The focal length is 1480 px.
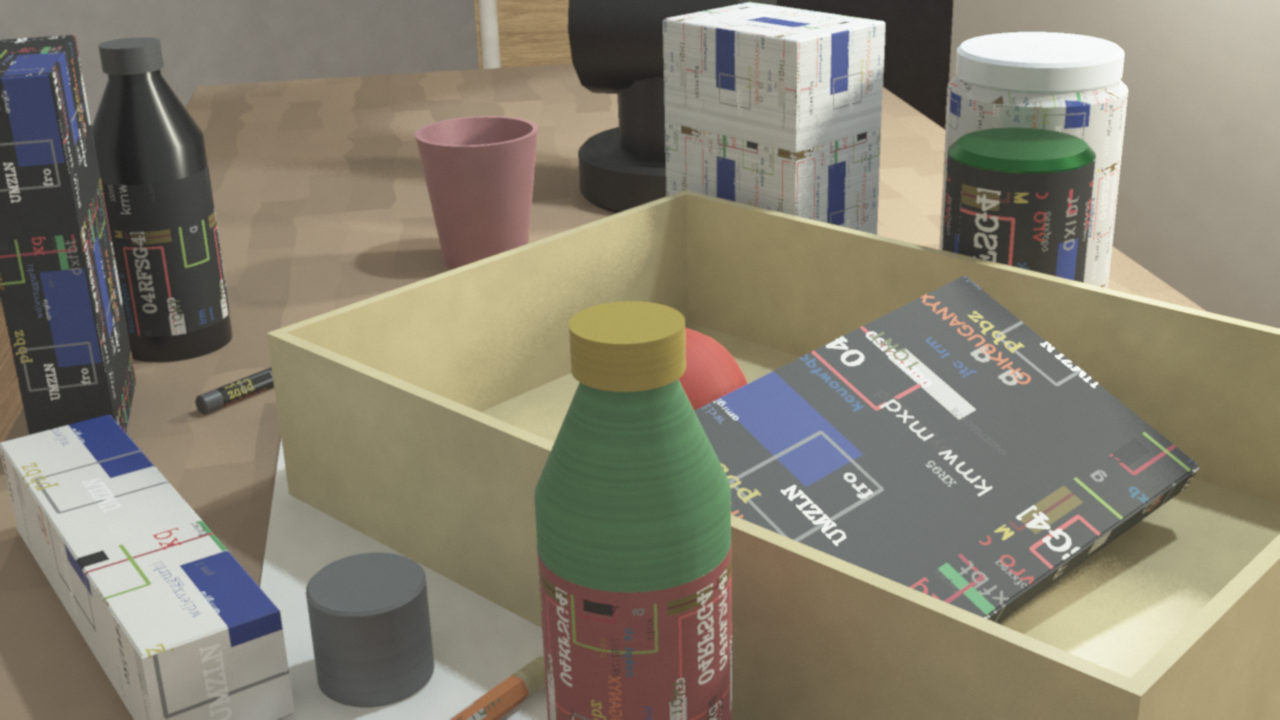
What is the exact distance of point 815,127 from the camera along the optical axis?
2.412 ft

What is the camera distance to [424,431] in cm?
54.9

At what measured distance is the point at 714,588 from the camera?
15.48 inches

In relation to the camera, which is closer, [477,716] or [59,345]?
[477,716]

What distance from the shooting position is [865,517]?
52.1cm

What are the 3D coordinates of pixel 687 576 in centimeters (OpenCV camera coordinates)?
(1.2, 5.6, 38.4)

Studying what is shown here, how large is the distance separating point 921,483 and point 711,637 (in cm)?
16.5

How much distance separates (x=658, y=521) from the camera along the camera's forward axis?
37.6cm

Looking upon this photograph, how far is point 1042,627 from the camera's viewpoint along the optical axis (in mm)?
522

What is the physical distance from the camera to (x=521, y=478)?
51.6 cm

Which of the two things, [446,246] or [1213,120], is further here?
[1213,120]

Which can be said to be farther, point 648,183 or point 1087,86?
point 648,183

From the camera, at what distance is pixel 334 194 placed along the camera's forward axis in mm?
1064

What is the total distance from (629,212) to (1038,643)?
404mm

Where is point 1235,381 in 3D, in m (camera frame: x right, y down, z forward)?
(0.240, 0.009, 0.595)

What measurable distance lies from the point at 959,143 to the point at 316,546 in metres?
0.338

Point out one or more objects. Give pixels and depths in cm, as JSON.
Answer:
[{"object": "book", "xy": [944, 453], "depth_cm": 55.0}, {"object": "bottle", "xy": [159, 209], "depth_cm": 75.1}]

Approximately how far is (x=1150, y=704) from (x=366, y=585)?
0.252 metres
